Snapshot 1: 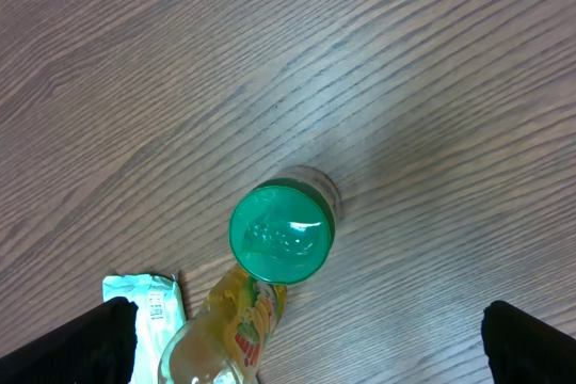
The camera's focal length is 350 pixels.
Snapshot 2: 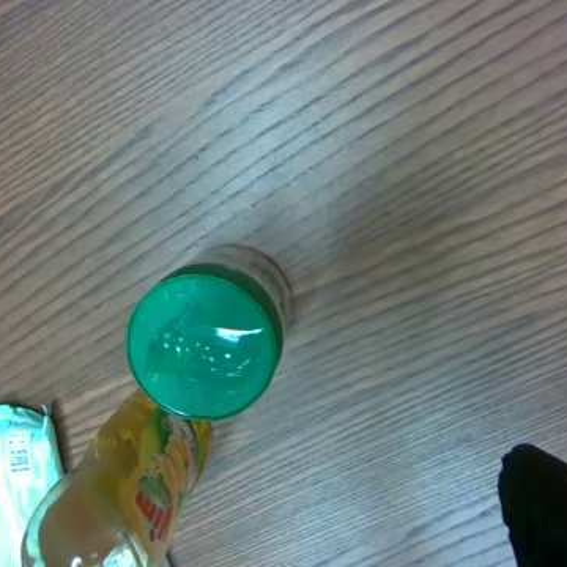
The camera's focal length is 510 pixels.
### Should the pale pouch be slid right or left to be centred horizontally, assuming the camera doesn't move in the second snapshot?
right

